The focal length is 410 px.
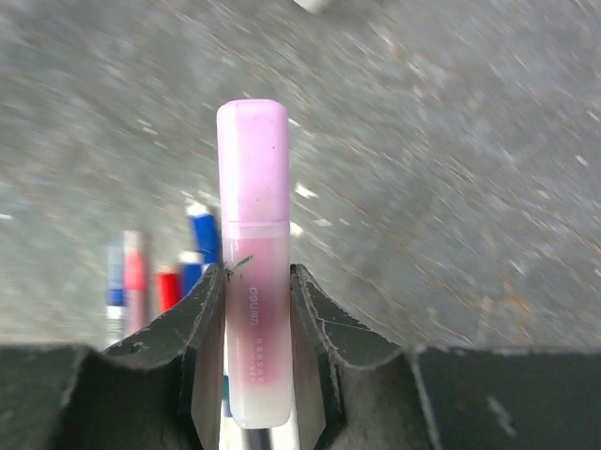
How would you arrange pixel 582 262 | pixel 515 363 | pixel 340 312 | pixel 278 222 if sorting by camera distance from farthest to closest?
1. pixel 582 262
2. pixel 278 222
3. pixel 340 312
4. pixel 515 363

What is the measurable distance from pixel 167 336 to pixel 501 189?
0.219m

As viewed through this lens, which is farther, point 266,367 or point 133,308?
point 133,308

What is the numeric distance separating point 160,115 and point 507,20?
0.226 m

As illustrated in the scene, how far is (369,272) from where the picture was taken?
246 mm

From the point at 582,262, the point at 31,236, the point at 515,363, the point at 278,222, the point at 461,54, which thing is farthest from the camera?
the point at 31,236

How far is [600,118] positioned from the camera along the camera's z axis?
24.0 cm

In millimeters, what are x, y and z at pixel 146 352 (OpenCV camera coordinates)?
(-27, 22, 69)

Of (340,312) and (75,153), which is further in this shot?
(75,153)

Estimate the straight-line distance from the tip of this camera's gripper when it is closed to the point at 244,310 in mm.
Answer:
17

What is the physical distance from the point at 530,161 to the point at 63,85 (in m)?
0.318

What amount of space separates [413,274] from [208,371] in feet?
0.587

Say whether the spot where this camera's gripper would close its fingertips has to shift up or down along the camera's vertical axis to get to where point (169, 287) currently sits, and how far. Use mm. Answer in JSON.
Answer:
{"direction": "down", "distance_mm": 21}

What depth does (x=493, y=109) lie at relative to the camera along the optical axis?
247 mm

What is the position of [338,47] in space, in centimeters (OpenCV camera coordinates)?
(2.4, -11.4, 26.3)

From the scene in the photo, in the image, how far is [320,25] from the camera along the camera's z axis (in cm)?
26.6

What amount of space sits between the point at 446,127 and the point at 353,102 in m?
0.057

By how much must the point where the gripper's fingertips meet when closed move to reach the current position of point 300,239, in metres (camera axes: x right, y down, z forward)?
(0.014, -0.008, 0.104)

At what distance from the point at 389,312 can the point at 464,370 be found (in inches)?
8.45

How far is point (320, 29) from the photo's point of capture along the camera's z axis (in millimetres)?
266

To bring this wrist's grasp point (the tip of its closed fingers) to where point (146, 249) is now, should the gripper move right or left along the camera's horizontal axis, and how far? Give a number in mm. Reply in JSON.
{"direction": "left", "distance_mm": 89}

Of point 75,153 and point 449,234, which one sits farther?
point 75,153

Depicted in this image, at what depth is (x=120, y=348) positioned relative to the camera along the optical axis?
7.2 centimetres

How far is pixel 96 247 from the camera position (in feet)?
0.886

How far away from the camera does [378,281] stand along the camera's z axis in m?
0.245

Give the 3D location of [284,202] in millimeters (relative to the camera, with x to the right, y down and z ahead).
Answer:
(-6, -7, 136)

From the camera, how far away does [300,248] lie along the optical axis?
0.253 meters
